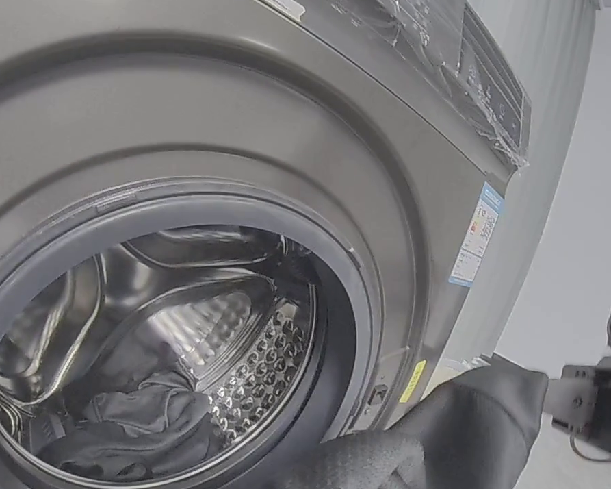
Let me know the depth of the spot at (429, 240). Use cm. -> 29.9 centimetres
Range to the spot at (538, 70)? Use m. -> 1.490 metres
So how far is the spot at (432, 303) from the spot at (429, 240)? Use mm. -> 77 millimetres
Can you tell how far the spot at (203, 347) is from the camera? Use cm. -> 56.5 centimetres
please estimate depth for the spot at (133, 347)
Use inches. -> 19.4 inches
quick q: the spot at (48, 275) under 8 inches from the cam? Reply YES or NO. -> YES
